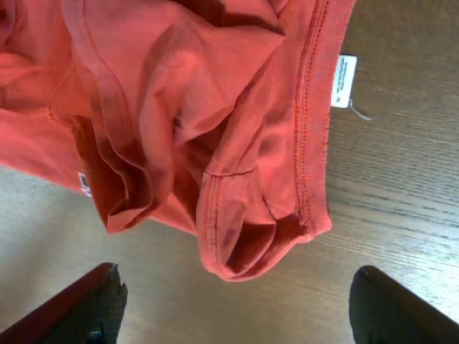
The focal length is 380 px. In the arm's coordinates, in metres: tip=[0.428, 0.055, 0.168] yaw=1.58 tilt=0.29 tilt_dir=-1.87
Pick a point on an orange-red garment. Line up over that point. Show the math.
Orange-red garment: pixel (115, 58)
Going straight down, the gripper lands at: (309, 113)
Offset right in the image ≈ -0.121 m
Offset up in the image ≈ 0.035 m
Image right, in the arm's axes = (cos(yaw), sin(yaw)) = (cos(1.58), sin(1.58)) = (-0.009, 1.000)
Image up, in the arm's axes = (-sin(yaw), cos(yaw)) = (-1.000, -0.009)
Move = offset right * image right + offset up * image up = -0.121 * (-0.009, 1.000) + 0.035 * (-1.000, -0.009) = (-0.034, -0.121) m
New position = tip + move = (0.428, 0.055) + (-0.034, -0.121) = (0.394, -0.066) m
Length of the move = sqrt((-0.034)^2 + (-0.121)^2) = 0.126 m
Lined up before the move (within 0.02 m)? 0.126 >= 0.02, so no
